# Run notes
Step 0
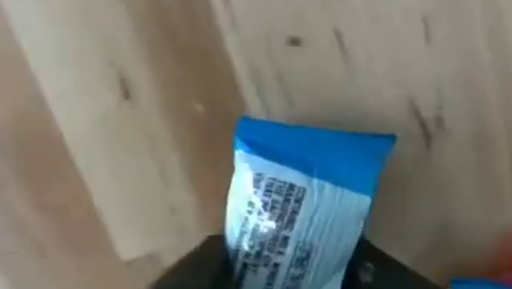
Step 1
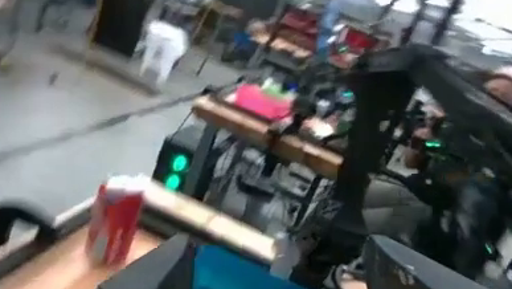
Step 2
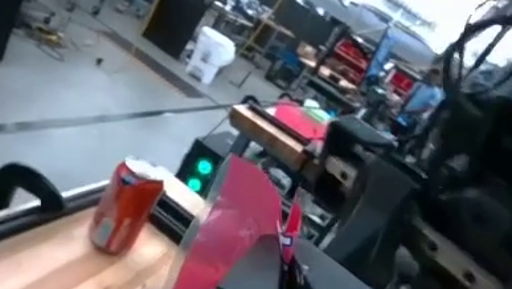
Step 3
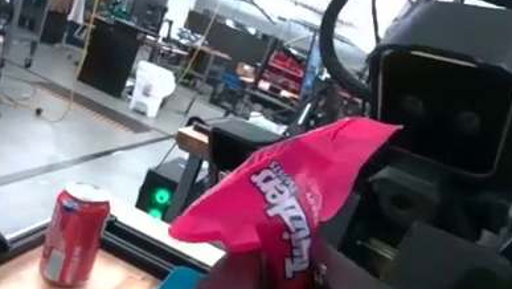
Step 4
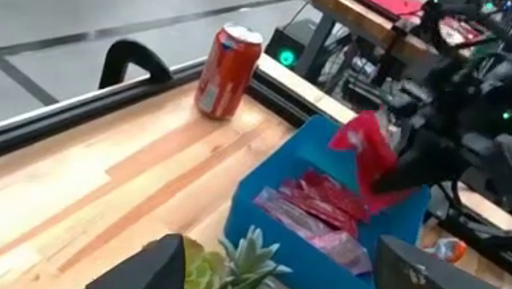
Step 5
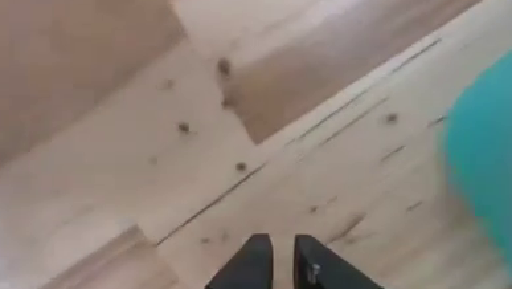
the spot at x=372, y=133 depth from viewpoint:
12.7cm
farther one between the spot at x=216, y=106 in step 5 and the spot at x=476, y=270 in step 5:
the spot at x=476, y=270 in step 5
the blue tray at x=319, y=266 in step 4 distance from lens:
39.7cm
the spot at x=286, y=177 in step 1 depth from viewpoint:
302.8cm
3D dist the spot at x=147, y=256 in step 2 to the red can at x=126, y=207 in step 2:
10.1cm
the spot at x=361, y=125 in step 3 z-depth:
10.2cm
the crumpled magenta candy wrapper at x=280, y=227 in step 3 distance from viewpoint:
8.5cm
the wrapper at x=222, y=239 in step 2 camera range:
10.9cm
